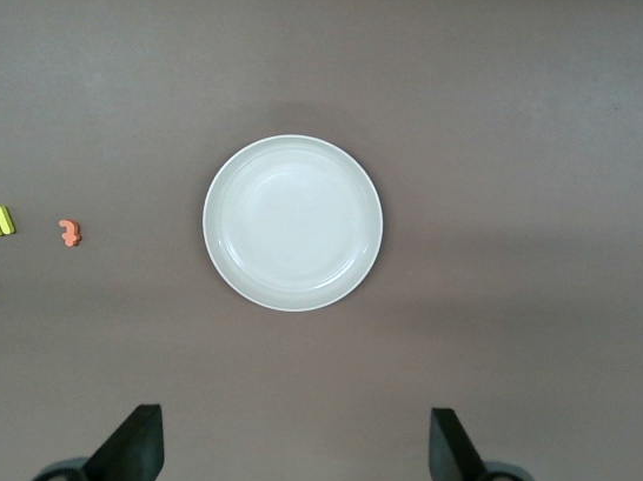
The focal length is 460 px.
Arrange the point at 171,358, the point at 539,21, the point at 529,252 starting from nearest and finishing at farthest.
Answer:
the point at 539,21
the point at 529,252
the point at 171,358

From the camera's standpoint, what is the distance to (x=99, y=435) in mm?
590

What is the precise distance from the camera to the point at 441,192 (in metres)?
0.519

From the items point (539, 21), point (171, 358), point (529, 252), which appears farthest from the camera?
point (171, 358)

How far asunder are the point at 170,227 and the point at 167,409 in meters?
0.238

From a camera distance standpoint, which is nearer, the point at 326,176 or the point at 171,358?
the point at 326,176

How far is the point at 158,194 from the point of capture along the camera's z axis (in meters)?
0.525

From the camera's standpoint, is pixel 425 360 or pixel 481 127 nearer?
pixel 481 127

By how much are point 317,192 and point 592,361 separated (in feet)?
1.321

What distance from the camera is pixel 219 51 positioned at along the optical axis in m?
0.492

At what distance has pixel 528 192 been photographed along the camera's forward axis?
0.516 metres

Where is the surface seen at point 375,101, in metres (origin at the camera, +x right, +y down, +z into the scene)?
(0.059, -0.152, 0.500)

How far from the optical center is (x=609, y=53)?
0.485m

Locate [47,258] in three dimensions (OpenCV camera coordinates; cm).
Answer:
(-32.5, 2.1, 54.3)

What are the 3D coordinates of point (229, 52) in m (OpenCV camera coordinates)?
(-0.099, -0.201, 0.492)

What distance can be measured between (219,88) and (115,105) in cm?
11.6

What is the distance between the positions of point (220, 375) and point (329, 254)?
208mm

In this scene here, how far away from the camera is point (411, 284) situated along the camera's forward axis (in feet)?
1.773

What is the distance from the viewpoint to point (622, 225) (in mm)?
522

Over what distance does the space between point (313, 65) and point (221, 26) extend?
104mm

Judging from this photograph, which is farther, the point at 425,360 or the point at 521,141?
the point at 425,360

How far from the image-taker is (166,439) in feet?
1.932

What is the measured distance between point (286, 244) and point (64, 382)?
340 mm
